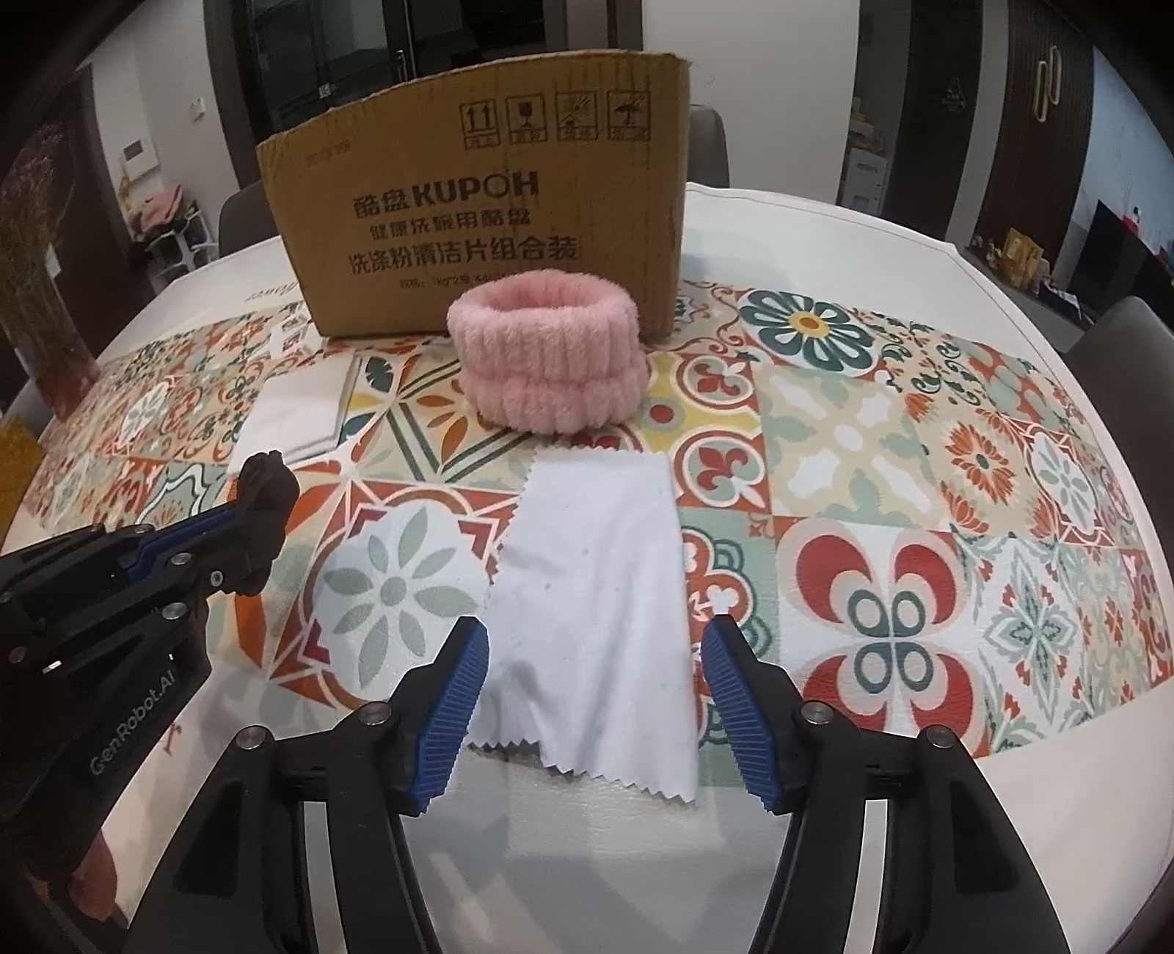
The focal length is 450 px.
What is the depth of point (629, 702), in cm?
12.1
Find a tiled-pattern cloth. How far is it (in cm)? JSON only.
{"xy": [910, 521], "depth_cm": 15.7}
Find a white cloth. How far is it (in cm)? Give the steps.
Position in the image: (585, 617)
Endpoints: (485, 607), (687, 628)
Size in pixels = sqrt((687 - 485)^2 + (628 - 607)^2) = 203 px
Actual size ≈ 6.5 cm
Depth = focal length * actual size / size in pixels = 450 * 6.5 / 203 = 14.4 cm
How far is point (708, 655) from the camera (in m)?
0.110
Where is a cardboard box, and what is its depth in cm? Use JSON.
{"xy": [425, 190], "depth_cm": 16.3}
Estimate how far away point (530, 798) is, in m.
0.109
